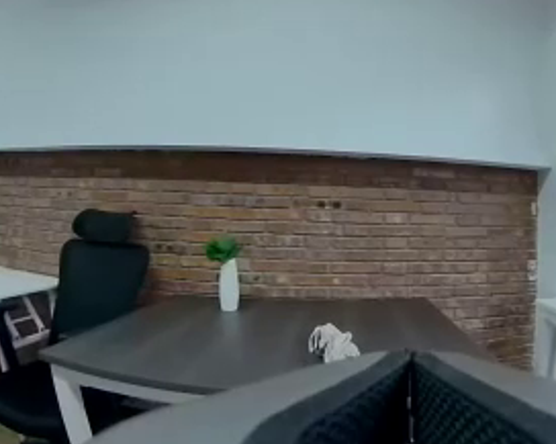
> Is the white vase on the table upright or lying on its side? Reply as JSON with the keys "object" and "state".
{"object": "white vase", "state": "upright"}
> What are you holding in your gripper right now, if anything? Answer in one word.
Nothing
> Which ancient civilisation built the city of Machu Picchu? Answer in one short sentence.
The Inca built Machu Picchu.
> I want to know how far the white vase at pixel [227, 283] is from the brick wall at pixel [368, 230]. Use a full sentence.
Measured point to point, the white vase at pixel [227, 283] and the brick wall at pixel [368, 230] are 0.66 m apart.
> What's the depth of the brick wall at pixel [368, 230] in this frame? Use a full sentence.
From the viewpoint of this photo, the brick wall at pixel [368, 230] is 1.41 m away.
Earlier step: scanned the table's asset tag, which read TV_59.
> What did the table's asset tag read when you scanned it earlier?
The table's asset tag read TV_59.
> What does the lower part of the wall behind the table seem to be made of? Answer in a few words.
Reddish-brown bricks
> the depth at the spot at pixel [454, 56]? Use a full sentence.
The range from the camera to the spot at pixel [454, 56] is 1.20 m.
